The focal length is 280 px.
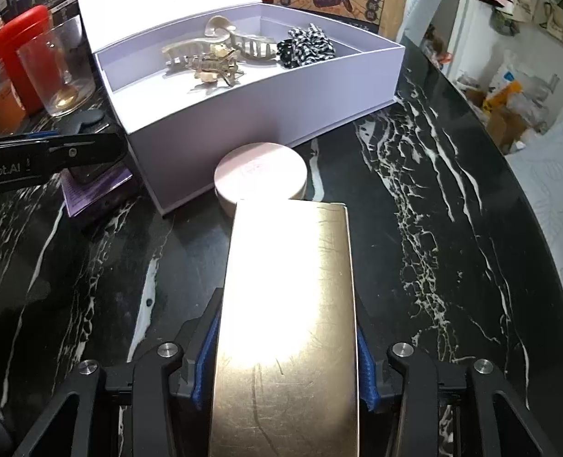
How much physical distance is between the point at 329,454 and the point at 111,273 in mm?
137

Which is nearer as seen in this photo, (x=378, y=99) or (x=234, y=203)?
(x=234, y=203)

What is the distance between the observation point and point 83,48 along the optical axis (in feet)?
0.704

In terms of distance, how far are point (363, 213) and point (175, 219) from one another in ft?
0.358

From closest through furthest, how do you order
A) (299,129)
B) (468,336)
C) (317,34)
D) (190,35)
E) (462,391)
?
(462,391), (468,336), (299,129), (317,34), (190,35)

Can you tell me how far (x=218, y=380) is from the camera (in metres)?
0.076

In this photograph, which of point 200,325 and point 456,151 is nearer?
point 200,325

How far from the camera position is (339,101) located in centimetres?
18.3

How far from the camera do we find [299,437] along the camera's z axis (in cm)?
6.7

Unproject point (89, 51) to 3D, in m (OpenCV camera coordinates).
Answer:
(-0.232, -0.209, 0.228)

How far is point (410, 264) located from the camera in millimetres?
138

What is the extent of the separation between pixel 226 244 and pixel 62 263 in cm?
11.0

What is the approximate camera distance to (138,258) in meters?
0.142

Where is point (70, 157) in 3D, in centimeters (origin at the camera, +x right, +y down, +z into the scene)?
(-11.5, -3.7, 11.9)

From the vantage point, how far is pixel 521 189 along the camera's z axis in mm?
173

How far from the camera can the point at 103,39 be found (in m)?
0.215

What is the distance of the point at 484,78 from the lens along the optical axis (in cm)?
142.6

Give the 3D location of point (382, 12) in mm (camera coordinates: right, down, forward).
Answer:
(113, -243, 234)

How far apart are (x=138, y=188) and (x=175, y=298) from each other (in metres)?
0.083

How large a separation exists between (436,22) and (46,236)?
2.446 metres

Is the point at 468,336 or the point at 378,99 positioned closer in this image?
the point at 468,336

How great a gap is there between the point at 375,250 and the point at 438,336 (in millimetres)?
57

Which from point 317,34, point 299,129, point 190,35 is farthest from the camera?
point 190,35
